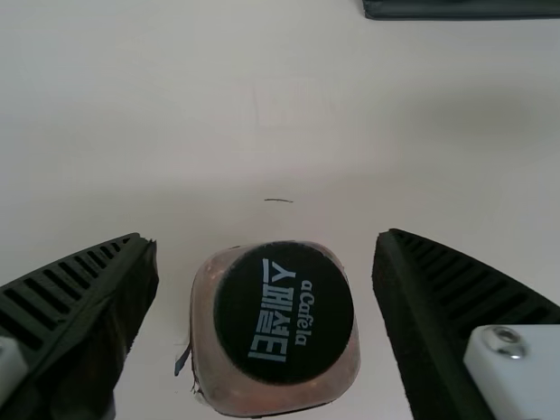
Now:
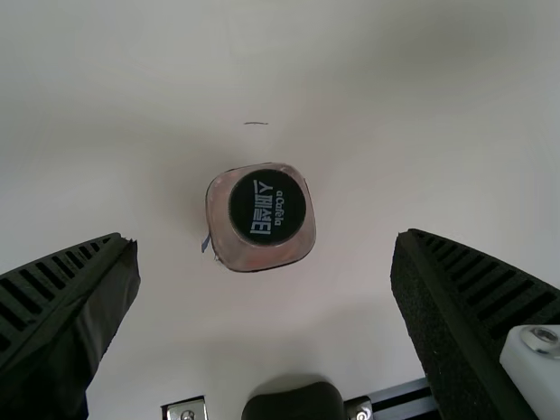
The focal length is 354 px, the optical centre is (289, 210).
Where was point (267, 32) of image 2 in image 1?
[297, 100]
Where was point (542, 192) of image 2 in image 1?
out of view
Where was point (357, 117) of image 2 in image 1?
[401, 196]
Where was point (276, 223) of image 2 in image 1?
[298, 341]
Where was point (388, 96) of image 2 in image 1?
[438, 173]
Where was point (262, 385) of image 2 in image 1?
out of view
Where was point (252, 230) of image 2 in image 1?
[252, 352]
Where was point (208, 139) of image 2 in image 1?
[217, 213]
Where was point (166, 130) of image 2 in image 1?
[168, 199]
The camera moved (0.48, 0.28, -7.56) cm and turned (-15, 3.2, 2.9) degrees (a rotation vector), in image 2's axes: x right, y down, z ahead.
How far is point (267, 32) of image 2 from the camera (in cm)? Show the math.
Match in image 1: (297, 100)
Lens distortion: small
With the camera's turn undone = (297, 100) rotated by (15, -3.2, -2.9) degrees = (268, -13)
Shift in y = -13 − 32 = -45 px
Pixels from centre = -13 − 210 = -223 px
Depth = (focal length × move down − pixels from centre × move ahead) ÷ shift = (354 × 0.28 − (-223) × (-7.56)) ÷ (-45) = (99.12 − 1685.88) ÷ (-45) = -1586.76 ÷ (-45) = 35.3 cm
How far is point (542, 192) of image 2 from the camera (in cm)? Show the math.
Match in image 1: out of view, so can't triangulate
Estimated depth ≈ 38.6 cm
